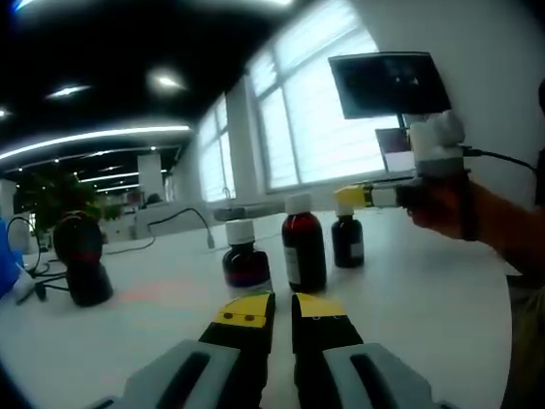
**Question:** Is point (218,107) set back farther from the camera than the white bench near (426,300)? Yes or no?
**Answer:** yes

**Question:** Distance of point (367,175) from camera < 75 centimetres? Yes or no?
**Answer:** no

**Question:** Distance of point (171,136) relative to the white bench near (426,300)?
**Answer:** approximately 4659 millimetres

